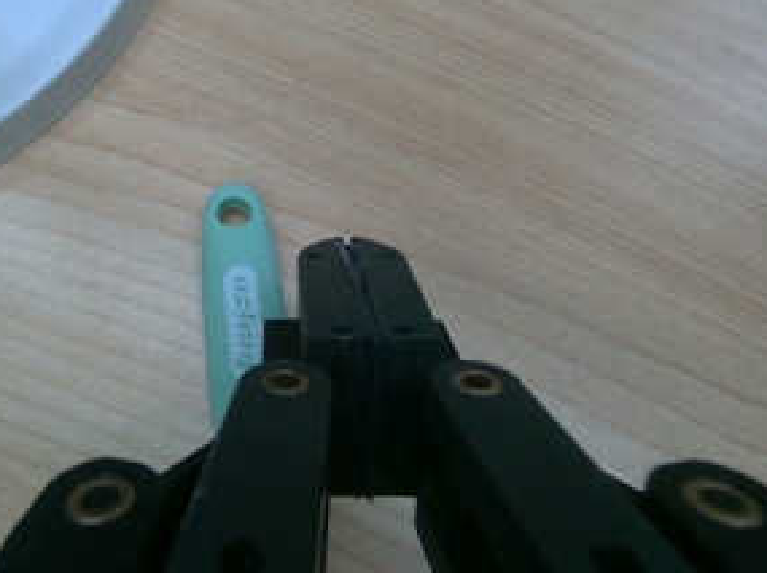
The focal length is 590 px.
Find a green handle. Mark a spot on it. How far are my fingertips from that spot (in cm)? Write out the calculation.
Where the fingertips would meet: at (344, 284), depth ≈ 11.2 cm
Green handle: at (240, 291), depth ≈ 12.3 cm
Forward = object depth - fingertip depth = 12.3 - 11.2 = 1.1 cm
Right of the fingertips ≈ -2.1 cm
Down from the fingertips ≈ 0.2 cm
Total distance = √(forward² + right² + down²) = √(1.1² + (-2.1)² + 0.2²) = 2.4 cm
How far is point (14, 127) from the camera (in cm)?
14.0
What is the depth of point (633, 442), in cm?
12.2
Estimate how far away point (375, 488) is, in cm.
7.9
